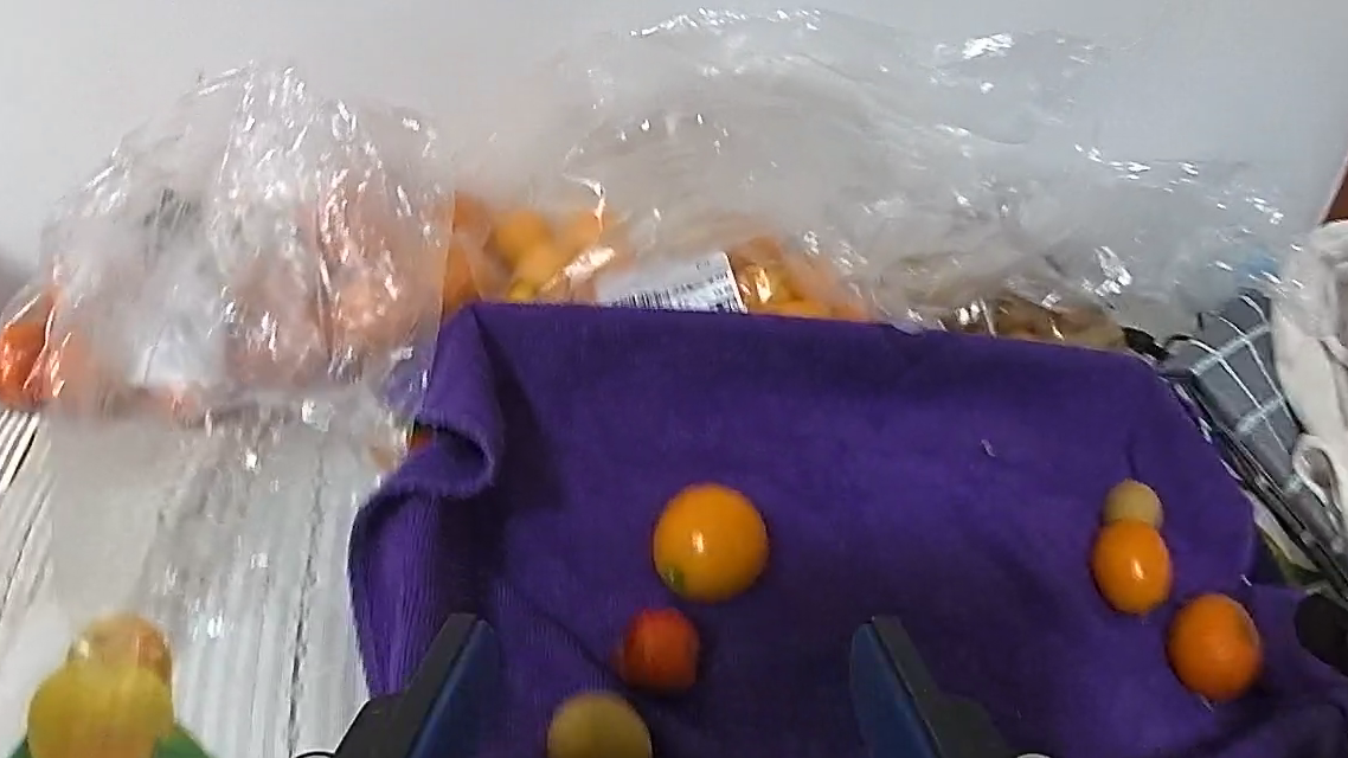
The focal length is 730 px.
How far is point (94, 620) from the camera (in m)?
0.18
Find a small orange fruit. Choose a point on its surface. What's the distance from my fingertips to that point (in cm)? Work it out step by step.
Where the fingertips would meet: pixel (673, 633), depth ≈ 13.1 cm
Small orange fruit: pixel (708, 538), depth ≈ 20.8 cm
Ahead = object depth − fingertip depth = 20.8 − 13.1 = 7.7 cm
Right of the fingertips ≈ 1.0 cm
Down from the fingertips ≈ -0.8 cm
Total distance = √(ahead² + right² + down²) = √(7.7² + 1.0² + (-0.8)²) = 7.8 cm
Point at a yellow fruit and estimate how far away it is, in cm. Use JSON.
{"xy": [96, 719], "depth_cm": 15.5}
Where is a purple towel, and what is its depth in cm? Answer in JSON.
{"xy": [932, 479], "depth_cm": 27.6}
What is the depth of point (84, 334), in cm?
20.4
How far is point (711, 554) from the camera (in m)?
0.21
